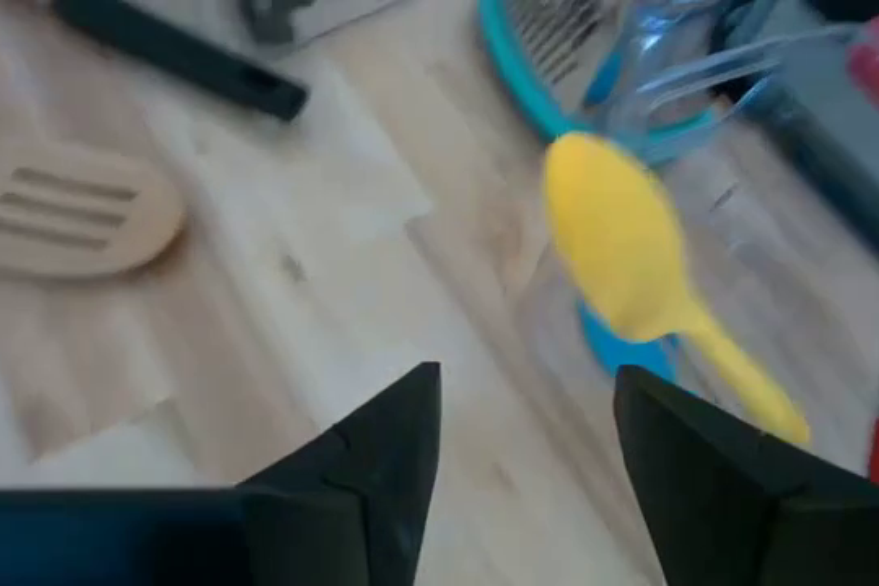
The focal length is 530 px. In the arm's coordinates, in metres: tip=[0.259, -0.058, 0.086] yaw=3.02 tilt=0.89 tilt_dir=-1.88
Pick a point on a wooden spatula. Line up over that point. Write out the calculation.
Wooden spatula: pixel (69, 209)
Going straight down, the gripper lands at: (446, 476)
Offset right in the picture ≈ -0.155 m
Offset up in the picture ≈ 0.092 m
Picture right, in the arm's axes = (cos(yaw), sin(yaw)) = (cos(3.02), sin(3.02)) = (-0.993, 0.121)
Picture up, in the arm's axes = (-sin(yaw), cos(yaw)) = (-0.121, -0.993)
Move = offset right × picture right + offset up × picture up = -0.155 × (-0.993, 0.121) + 0.092 × (-0.121, -0.993) = (0.143, -0.110) m
New position = tip + move = (0.259, -0.058) + (0.143, -0.110) = (0.402, -0.168) m
Length of the move = √(0.143² + (-0.110)²) = 0.180 m
Lined up already (within 0.02 m)? 0.180 ≥ 0.02, so no
